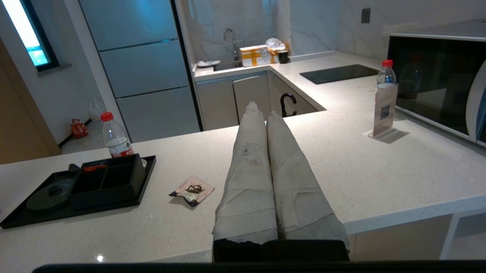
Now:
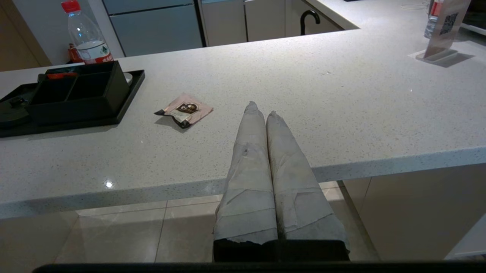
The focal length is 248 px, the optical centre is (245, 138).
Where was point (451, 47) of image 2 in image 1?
[392, 126]
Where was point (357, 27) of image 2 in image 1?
[324, 108]
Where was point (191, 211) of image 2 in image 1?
out of view
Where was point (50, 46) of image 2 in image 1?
[55, 123]
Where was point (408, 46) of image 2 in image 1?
[362, 125]
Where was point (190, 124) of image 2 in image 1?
[198, 202]
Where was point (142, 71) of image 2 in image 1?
[154, 156]
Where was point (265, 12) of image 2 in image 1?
[251, 89]
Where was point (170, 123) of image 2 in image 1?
[181, 202]
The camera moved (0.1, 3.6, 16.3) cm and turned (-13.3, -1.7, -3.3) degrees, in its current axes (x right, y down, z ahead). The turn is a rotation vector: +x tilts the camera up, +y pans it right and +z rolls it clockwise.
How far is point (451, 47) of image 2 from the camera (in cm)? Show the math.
Match in image 1: (392, 126)
Lens distortion: small
With the camera's turn undone = (392, 126) rotated by (13.3, 1.7, 3.3) degrees = (410, 75)
Parallax in x = 410 − 451 = -41 px
Pixels from centre = 410 − 245 = 165 px
Depth = (focal length × move right − pixels from centre × move ahead) ÷ parallax = (248 × 0.1 − 165 × 16.3) ÷ (-41) = (24.8 − 2689.5) ÷ (-41) = -2664.7 ÷ (-41) = 65.0 cm
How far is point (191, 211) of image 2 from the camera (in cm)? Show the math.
Match in image 1: out of view, so can't triangulate
Estimated depth ≈ 134.1 cm
